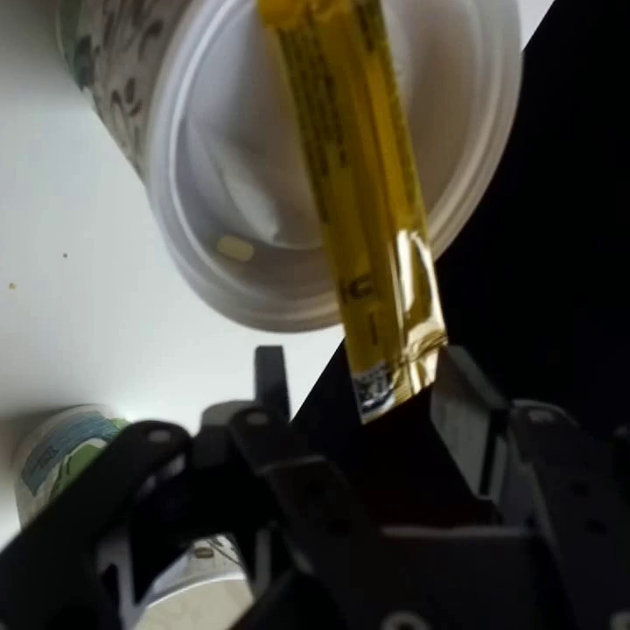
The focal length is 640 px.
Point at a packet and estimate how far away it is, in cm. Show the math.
Pixel: (356, 176)
Opposite edges: (317, 209), (419, 184)
Size in pixels = sqrt((419 - 317)^2 + (209 - 184)^2) = 105 px
Actual size: about 2.4 cm
Depth = focal length * actual size / size in pixels = 640 * 2.4 / 105 = 14.6 cm
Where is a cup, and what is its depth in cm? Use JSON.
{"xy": [238, 284], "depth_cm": 14.3}
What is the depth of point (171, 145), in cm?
12.0
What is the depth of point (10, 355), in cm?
25.9
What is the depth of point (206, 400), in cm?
32.9
